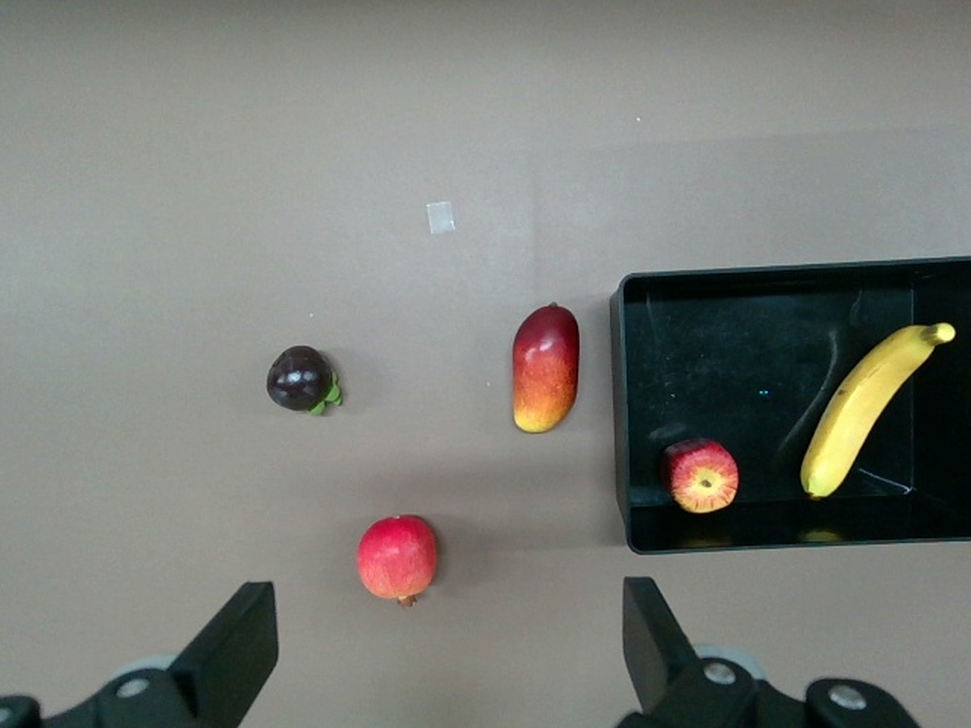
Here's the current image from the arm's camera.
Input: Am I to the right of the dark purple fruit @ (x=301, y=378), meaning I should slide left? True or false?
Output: true
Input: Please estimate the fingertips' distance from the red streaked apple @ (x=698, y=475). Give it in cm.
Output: 42.0
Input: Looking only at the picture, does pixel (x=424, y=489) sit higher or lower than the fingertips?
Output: higher
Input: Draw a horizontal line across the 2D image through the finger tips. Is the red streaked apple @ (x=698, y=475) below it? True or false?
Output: false
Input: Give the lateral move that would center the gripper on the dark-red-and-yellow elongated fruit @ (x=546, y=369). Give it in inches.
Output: right 2.4
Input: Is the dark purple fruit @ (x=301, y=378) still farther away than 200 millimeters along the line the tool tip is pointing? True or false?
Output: true
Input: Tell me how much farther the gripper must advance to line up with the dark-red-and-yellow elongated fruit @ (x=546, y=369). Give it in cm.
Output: 37.7
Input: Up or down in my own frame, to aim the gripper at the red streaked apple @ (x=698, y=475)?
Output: down
